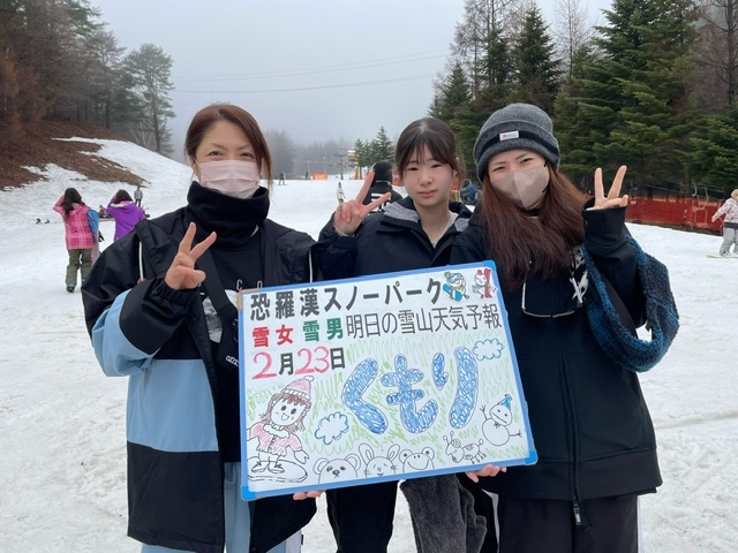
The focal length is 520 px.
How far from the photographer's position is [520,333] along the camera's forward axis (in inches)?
72.9

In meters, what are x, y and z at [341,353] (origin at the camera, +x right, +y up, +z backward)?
(-0.09, -0.26, -1.75)

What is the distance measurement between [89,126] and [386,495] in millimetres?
53303

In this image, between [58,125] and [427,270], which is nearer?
[427,270]

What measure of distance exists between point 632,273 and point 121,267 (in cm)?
178

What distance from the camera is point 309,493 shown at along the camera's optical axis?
1.67 m

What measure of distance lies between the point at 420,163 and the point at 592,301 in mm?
1009

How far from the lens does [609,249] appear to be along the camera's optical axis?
1.75m

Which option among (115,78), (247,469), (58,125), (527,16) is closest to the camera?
(247,469)

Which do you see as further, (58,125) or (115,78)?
(115,78)

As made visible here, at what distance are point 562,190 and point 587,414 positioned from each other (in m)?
0.83

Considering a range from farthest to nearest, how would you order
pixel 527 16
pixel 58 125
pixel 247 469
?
pixel 58 125 → pixel 527 16 → pixel 247 469

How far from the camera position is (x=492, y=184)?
6.70ft

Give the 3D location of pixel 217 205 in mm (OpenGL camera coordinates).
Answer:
(-553, 259, -1893)

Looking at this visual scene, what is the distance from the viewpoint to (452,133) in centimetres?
243

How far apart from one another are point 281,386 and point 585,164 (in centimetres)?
2879

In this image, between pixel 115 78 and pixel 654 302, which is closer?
pixel 654 302

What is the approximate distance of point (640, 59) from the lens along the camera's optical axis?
2495 centimetres

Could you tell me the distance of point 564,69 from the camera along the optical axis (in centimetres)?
3534

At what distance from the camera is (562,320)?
1.84 meters

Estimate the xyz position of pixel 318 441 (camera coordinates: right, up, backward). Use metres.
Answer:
(-0.16, -0.53, -1.67)

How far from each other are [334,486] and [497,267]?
0.94 m

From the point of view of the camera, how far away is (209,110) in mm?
1968
